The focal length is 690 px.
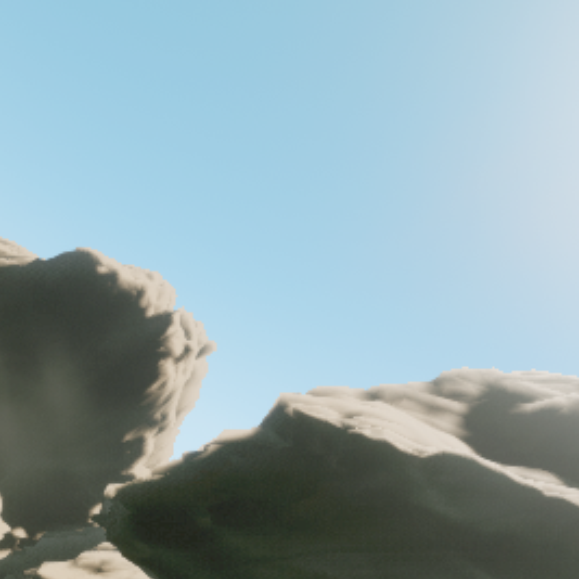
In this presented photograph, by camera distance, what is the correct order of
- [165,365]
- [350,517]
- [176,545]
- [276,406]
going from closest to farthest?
1. [350,517]
2. [176,545]
3. [276,406]
4. [165,365]

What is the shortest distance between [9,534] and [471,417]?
126 ft

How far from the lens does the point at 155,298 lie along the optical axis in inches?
2177

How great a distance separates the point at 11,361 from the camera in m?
46.7

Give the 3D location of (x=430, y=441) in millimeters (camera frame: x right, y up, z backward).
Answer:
(4592, -5059, -21804)

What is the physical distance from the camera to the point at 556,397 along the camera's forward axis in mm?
27831

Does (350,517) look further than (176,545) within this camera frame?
No

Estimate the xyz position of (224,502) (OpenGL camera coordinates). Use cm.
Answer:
(-180, -607, -1878)

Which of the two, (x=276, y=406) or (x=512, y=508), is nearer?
(x=512, y=508)

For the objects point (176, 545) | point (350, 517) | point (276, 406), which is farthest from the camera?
point (276, 406)

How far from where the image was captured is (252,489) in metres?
19.3

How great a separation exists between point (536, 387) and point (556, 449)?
17.2 ft

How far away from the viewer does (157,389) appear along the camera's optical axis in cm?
5426

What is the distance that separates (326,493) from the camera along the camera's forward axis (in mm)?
19294

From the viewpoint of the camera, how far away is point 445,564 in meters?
20.0

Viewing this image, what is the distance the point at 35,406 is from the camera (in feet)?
160

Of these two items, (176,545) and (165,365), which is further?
(165,365)

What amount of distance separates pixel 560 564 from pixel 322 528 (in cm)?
733

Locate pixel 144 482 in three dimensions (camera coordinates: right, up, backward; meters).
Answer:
(-4.21, -5.76, -19.69)

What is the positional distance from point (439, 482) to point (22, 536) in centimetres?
4200

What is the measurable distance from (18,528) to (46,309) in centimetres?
1700

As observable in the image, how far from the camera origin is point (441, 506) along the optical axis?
19.6 m

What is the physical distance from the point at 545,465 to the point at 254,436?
35.8 ft
